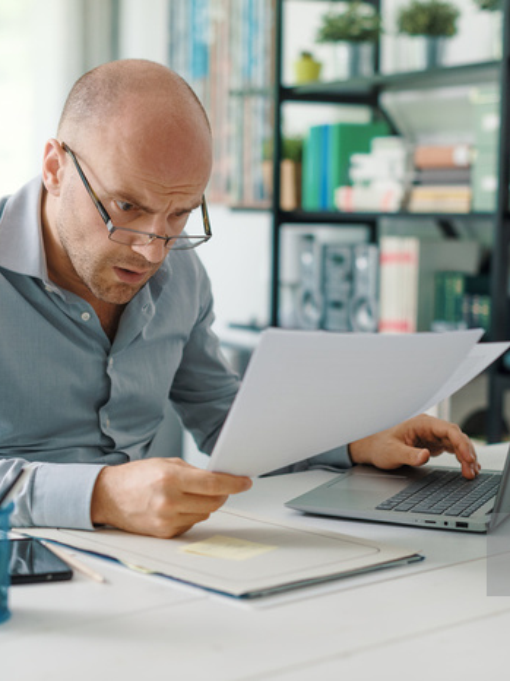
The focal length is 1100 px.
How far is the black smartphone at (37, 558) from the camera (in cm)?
99.0
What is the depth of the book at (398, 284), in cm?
308.8
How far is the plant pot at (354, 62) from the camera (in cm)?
331.6
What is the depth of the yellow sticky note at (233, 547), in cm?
106.2
